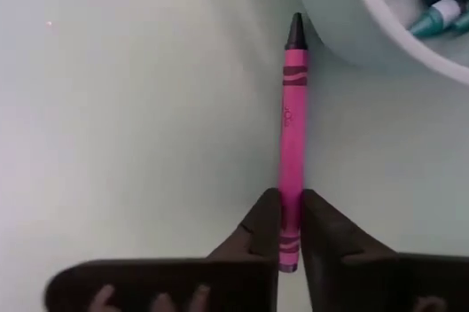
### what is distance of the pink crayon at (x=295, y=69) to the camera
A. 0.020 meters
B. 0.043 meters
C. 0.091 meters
C.

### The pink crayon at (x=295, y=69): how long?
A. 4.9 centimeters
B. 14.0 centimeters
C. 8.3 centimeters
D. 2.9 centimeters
C.

